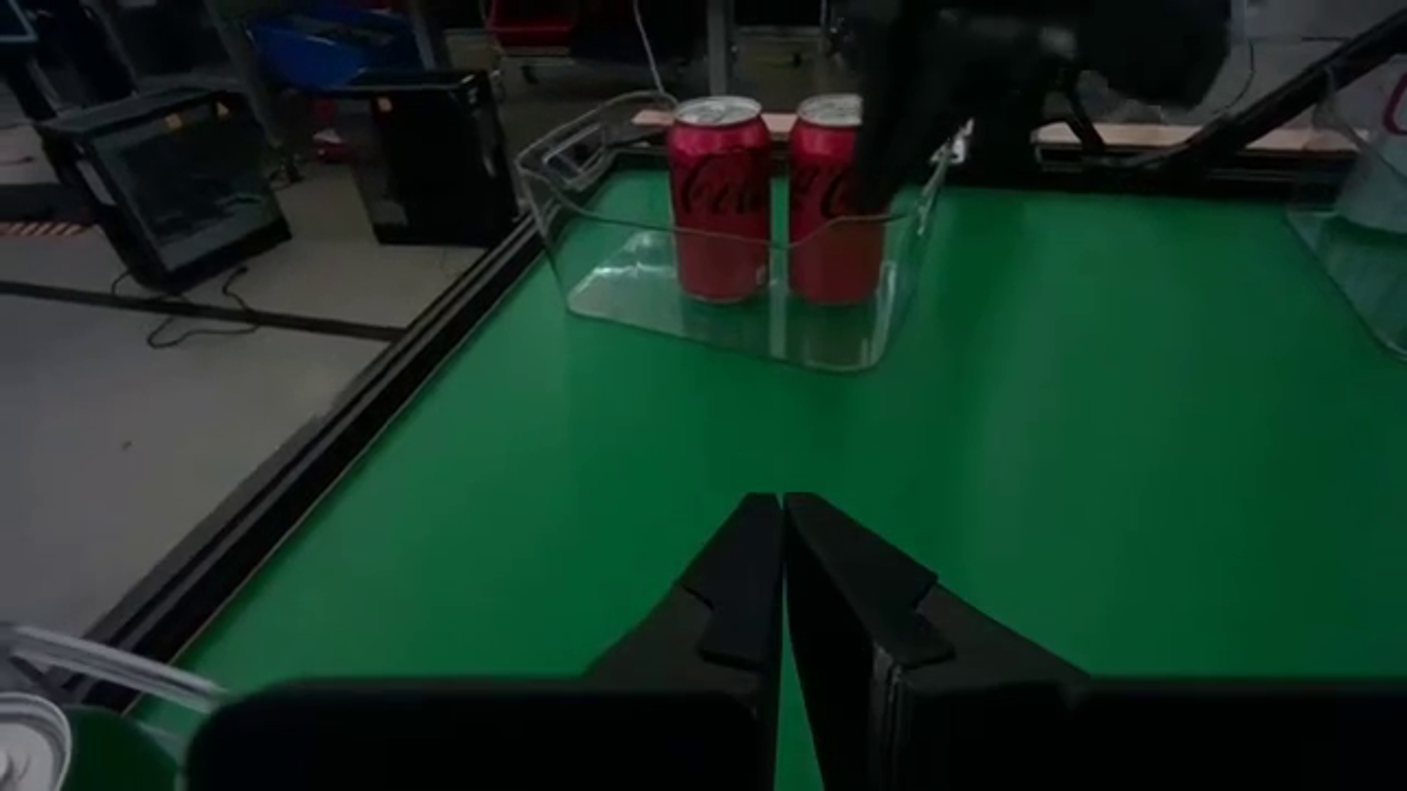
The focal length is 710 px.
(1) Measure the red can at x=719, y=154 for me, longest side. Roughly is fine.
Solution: 5 inches
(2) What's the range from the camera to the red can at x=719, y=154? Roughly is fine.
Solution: 17 inches
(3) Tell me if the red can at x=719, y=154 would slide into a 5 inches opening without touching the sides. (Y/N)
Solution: Y
